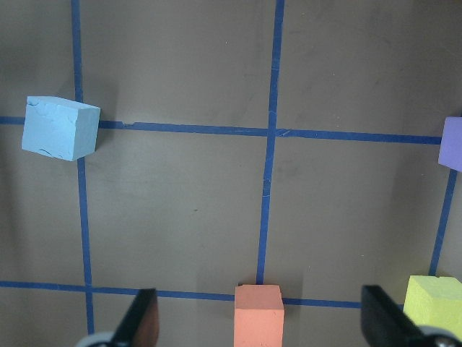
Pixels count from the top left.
Query: In gripper-forward terms, how far away is the resting block at pixel [60, 128] from the tips? No need to be exact. Tell me briefly.
Result: 220 millimeters.
Query: What side-to-side motion aligns the claw with the resting block at pixel [60, 128]? No need to be exact. Tell me briefly.
Result: Looks like 206 millimeters to the left.
